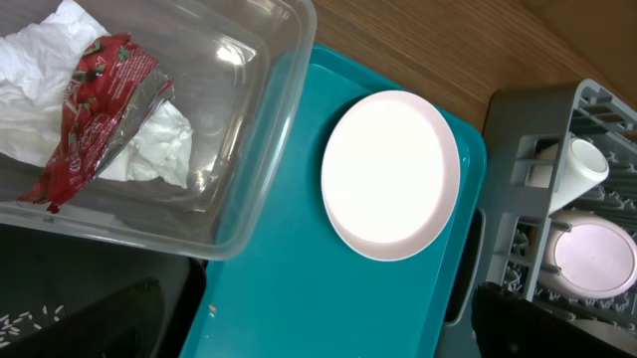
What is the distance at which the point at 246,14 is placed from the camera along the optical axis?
273 mm

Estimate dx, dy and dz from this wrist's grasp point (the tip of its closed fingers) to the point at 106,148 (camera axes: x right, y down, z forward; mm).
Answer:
(-130, -53, 100)

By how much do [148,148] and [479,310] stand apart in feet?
0.78

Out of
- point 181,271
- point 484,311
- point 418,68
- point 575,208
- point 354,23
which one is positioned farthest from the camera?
point 575,208

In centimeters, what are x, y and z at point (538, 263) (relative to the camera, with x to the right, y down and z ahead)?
(23.7, 9.0, 34.7)

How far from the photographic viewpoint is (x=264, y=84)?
0.984ft

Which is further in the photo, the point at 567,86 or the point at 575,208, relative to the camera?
the point at 575,208

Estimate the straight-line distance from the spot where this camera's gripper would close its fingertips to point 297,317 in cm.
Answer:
27.3

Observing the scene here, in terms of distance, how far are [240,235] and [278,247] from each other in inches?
5.01

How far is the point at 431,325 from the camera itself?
0.41m

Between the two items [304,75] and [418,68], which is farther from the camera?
[418,68]

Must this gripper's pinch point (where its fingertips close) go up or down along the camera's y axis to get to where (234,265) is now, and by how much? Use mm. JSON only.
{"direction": "down", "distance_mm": 48}

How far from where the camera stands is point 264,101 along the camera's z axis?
0.936 ft

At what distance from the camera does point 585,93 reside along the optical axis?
14.82 inches

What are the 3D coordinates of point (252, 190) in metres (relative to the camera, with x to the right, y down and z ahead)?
(-0.045, 0.007, 0.215)

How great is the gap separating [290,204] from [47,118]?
203mm

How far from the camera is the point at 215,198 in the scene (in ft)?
0.98

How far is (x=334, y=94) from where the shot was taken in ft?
1.12

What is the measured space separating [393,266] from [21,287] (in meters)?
0.35

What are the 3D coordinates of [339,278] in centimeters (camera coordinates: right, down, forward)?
(2.2, 11.0, 36.1)

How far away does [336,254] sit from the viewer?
35.7 cm

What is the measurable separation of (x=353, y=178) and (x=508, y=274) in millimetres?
217

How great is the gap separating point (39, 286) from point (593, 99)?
0.60m

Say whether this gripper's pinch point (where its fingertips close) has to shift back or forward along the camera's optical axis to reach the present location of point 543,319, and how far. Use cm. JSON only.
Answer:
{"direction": "back", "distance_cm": 2.6}

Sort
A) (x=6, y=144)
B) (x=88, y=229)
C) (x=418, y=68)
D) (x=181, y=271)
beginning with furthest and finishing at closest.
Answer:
(x=418, y=68) → (x=181, y=271) → (x=6, y=144) → (x=88, y=229)

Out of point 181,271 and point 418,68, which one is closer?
point 181,271

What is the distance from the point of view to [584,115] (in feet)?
1.40
